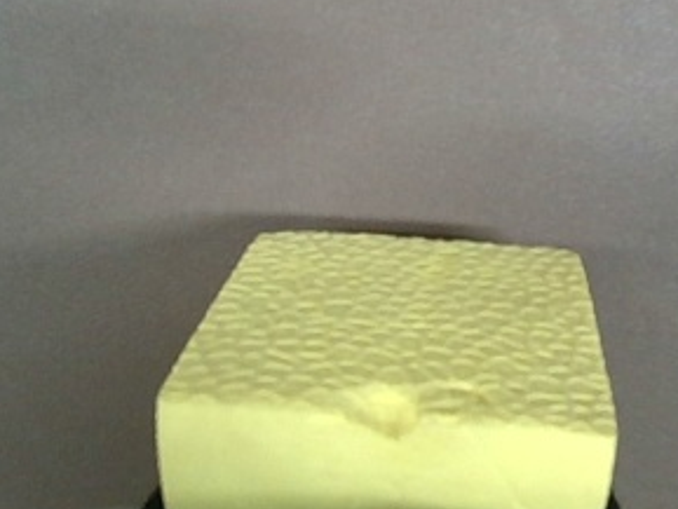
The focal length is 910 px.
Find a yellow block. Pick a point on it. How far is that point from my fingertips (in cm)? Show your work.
Where the fingertips would meet: pixel (396, 494), depth ≈ 16.4 cm
Yellow block: pixel (390, 432), depth ≈ 11.6 cm
Ahead = object depth − fingertip depth = 11.6 − 16.4 = -4.8 cm
Right of the fingertips ≈ 0.2 cm
Down from the fingertips ≈ -2.6 cm
Distance = √(ahead² + right² + down²) = √((-4.8)² + 0.2² + (-2.6)²) = 5.5 cm
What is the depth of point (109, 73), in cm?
18.0
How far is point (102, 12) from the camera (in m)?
0.18
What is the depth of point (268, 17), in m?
0.18
